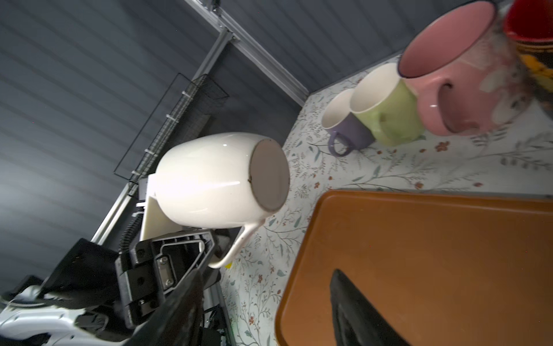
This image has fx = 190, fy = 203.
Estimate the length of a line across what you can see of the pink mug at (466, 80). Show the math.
Physical size ≈ 13.6 cm
Edges: (437, 19), (490, 129)
Size in the image = √((490 - 437)² + (129 - 19)²) = 122 px
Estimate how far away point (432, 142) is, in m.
0.285
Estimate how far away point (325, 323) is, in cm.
28.2
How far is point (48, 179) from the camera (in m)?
0.549
